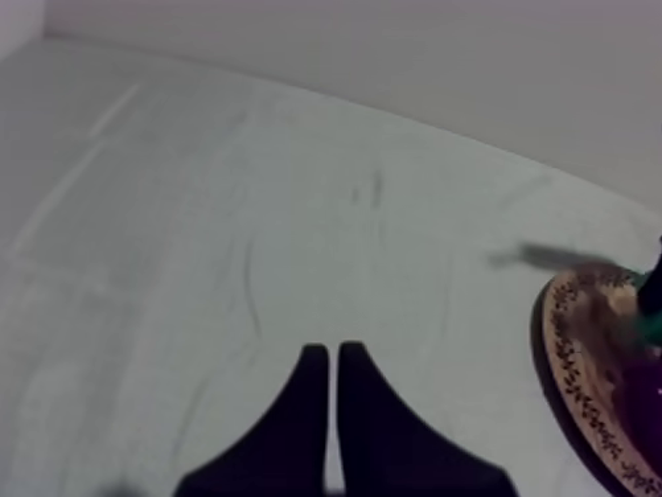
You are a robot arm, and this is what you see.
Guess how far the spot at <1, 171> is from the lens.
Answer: 397 millimetres.
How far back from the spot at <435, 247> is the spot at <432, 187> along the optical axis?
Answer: 80 millimetres.
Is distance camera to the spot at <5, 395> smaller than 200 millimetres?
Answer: No.
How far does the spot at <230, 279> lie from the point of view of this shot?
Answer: 381 millimetres.
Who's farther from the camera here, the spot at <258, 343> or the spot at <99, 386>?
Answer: The spot at <258, 343>.
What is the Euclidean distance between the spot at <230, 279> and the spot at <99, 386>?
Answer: 132 millimetres.
